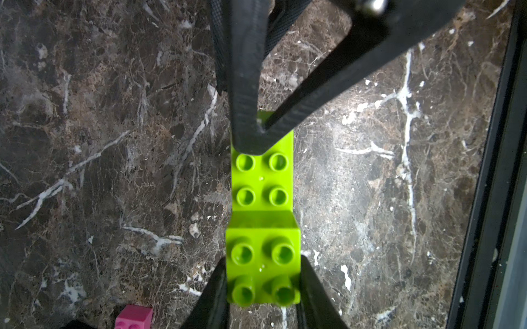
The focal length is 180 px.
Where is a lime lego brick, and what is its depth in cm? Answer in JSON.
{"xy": [262, 234], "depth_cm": 7.7}
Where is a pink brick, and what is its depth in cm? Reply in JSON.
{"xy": [134, 318], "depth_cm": 20.6}
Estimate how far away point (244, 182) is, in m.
0.092
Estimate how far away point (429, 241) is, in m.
0.229
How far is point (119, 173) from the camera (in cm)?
21.7
